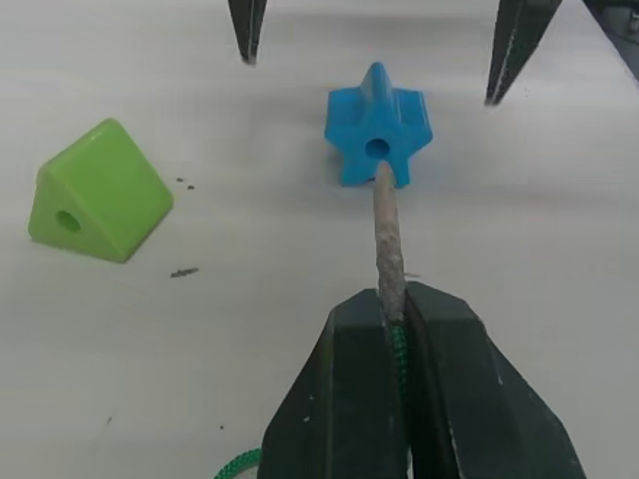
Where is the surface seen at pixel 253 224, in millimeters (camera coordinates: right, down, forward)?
(-20, -5, 173)

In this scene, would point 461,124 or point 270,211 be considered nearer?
point 270,211

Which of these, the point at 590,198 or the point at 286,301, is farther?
the point at 590,198

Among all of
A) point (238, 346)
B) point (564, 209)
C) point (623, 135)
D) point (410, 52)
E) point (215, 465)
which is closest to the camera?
point (215, 465)

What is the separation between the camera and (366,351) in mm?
74

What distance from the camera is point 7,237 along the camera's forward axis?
17.1 centimetres

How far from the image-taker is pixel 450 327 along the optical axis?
0.257 feet

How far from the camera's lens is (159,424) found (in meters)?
0.122

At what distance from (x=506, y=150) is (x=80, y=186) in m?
0.140

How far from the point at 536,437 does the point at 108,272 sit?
0.127 m

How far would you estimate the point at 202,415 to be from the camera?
12.4 cm

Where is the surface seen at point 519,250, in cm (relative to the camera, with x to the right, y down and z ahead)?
(5.8, 0.3, 16.2)

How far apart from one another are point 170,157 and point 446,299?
14.1 cm

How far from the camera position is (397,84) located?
0.242 m

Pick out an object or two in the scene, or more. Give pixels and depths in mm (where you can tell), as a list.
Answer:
- lace (385,235)
- blue block (376,135): 176 mm

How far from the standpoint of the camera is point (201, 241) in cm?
16.8

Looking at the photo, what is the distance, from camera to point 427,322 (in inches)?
3.14

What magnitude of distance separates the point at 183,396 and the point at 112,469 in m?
0.020
